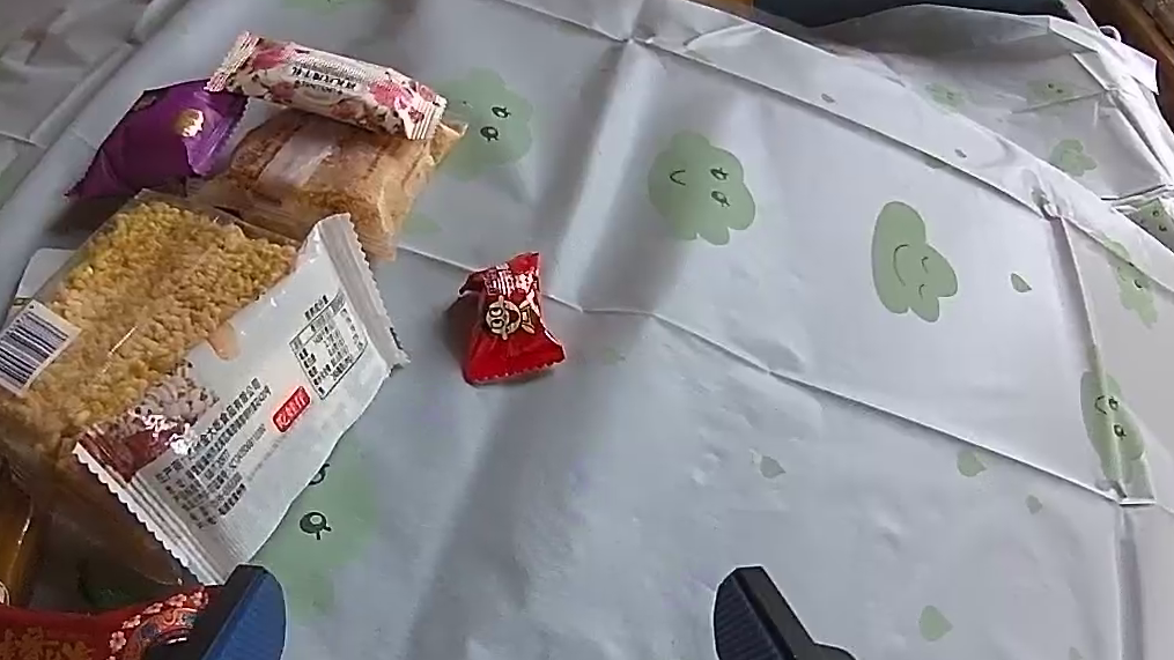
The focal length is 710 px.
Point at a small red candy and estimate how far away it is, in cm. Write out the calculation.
Position in the image: (510, 342)
Opposite edges: (488, 269), (517, 376)
Apparent size = sqrt((517 - 488)^2 + (376 - 269)^2) = 111 px
Actual size ≈ 3.3 cm
Depth = focal length * actual size / apparent size = 710 * 3.3 / 111 = 21.1 cm
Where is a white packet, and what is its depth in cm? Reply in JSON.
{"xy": [214, 452], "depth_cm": 14.8}
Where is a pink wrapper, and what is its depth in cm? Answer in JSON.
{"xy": [355, 93], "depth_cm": 21.8}
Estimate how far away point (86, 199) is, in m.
0.221
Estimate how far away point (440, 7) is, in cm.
29.7
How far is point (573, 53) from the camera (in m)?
0.298
